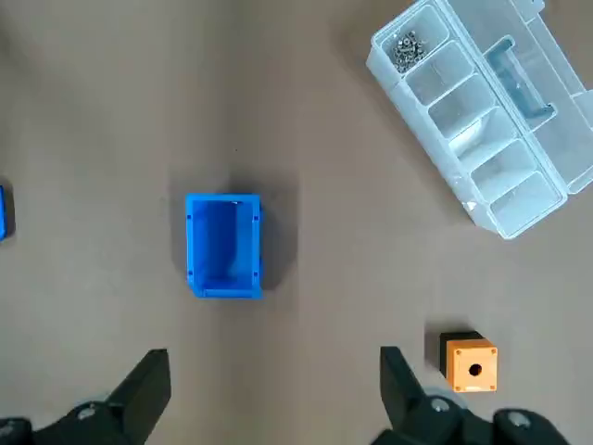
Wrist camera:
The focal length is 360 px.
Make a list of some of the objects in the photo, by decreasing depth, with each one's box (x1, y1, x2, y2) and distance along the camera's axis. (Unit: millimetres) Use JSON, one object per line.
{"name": "blue plastic box", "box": [185, 194, 262, 299], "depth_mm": 629}
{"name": "orange and black box", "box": [439, 331, 498, 392], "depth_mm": 594}
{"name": "clear plastic organizer box", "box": [367, 0, 593, 239], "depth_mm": 504}

